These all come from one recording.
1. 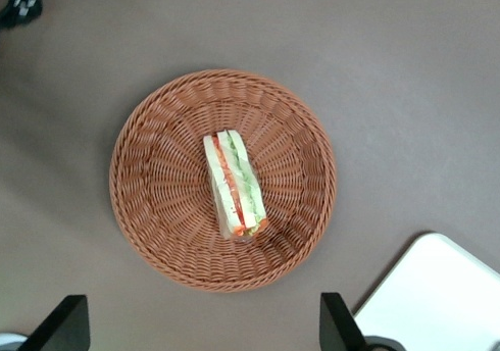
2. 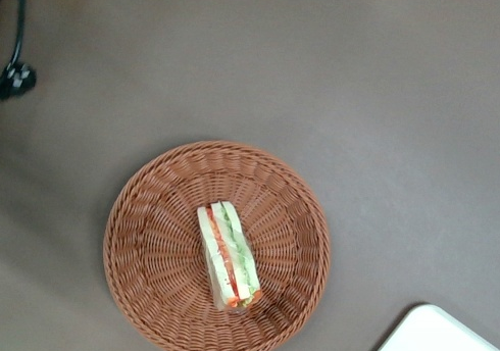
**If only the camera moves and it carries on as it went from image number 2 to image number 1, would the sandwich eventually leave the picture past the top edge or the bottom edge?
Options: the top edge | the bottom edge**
the top edge

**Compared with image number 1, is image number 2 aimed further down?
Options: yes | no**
no

